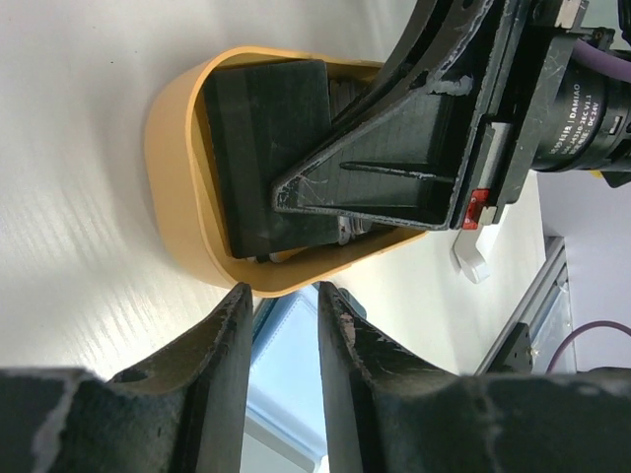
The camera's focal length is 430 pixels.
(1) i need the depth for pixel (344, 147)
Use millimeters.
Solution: 181
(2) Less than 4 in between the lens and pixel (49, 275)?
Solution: no
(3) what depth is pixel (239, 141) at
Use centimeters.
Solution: 18.3
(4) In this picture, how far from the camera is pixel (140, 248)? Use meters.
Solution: 0.177
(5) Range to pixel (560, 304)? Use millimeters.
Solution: 642
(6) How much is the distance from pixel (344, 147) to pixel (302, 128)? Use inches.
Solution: 0.9
